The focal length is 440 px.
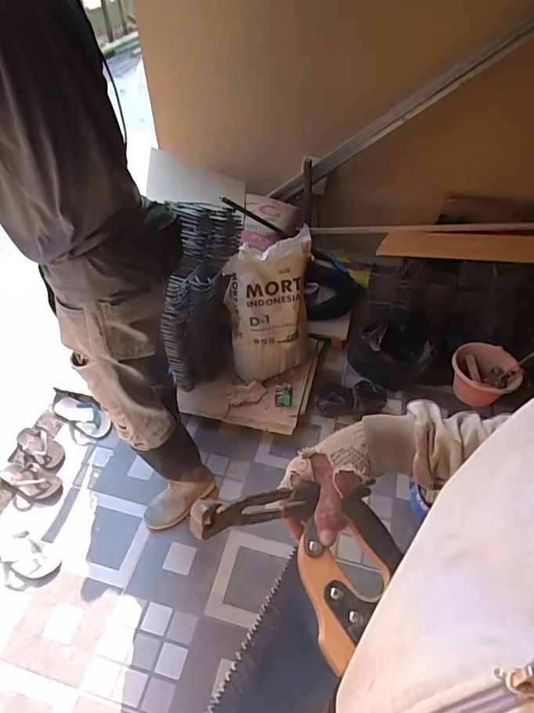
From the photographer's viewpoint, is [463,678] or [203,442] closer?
[463,678]

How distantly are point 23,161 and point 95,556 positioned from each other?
1190 millimetres

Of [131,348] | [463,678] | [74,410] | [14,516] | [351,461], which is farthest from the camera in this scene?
[74,410]

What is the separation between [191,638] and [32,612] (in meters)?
0.484

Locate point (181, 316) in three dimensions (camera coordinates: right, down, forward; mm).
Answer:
(-290, -137, 1487)

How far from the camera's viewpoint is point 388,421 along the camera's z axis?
50.1 cm

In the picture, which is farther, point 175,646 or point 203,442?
point 203,442

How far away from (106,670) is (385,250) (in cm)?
201.6

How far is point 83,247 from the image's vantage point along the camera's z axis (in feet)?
2.674

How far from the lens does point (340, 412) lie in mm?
1676

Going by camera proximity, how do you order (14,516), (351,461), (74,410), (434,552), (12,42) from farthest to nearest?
(74,410) > (14,516) > (12,42) > (351,461) > (434,552)

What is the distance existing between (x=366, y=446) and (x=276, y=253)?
1.122 m

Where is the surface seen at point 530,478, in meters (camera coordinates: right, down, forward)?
(0.153, 0.070, 0.254)

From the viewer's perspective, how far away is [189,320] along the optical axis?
1.511m

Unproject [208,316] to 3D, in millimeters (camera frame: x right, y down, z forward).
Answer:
(-205, -142, 1544)

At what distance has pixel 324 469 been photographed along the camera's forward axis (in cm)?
48.7

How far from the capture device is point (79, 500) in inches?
59.47

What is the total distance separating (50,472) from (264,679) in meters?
1.400

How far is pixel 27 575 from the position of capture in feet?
4.435

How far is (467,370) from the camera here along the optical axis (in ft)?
6.340

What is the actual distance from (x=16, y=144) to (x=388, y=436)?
69.5 centimetres

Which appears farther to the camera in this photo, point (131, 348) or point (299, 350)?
point (299, 350)

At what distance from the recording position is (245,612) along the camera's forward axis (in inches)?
51.07
